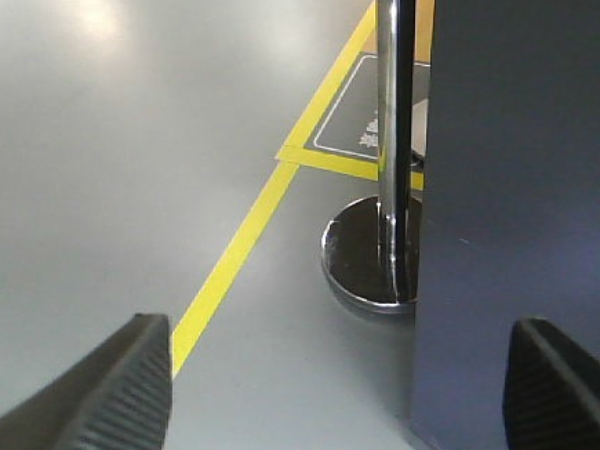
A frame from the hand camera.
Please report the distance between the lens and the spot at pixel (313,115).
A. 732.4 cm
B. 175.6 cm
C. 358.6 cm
B. 175.6 cm
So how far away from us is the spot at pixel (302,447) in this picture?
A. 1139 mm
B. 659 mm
A. 1139 mm
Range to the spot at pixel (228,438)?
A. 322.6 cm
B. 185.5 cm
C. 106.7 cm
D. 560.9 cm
C. 106.7 cm
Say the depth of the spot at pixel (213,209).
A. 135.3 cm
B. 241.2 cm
A. 135.3 cm
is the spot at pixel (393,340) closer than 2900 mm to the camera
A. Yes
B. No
A. Yes
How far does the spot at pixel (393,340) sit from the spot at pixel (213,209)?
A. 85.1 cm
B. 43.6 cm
B. 43.6 cm
